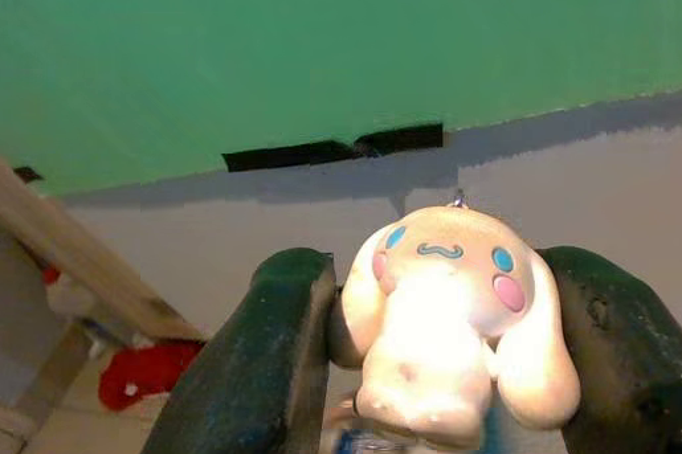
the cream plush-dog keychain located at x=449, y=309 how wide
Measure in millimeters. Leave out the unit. 37
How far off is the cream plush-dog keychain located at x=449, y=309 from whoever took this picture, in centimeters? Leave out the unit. 7.7
